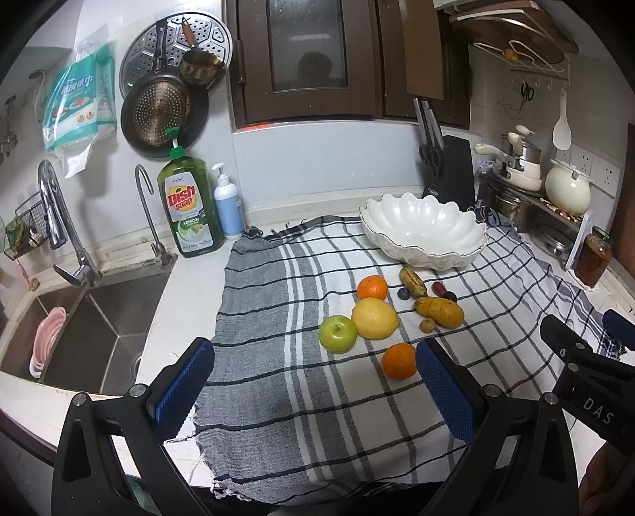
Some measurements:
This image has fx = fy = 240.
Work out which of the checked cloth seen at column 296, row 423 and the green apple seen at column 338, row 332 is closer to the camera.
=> The checked cloth.
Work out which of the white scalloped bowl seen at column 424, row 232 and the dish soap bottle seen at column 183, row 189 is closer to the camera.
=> The dish soap bottle.
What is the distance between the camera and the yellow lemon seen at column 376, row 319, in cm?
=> About 29.1 cm.
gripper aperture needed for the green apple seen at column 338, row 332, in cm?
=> About 4.7 cm.
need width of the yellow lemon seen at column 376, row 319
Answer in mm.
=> About 59 mm.
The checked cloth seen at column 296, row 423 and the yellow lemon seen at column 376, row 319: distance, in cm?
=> About 15.6 cm.
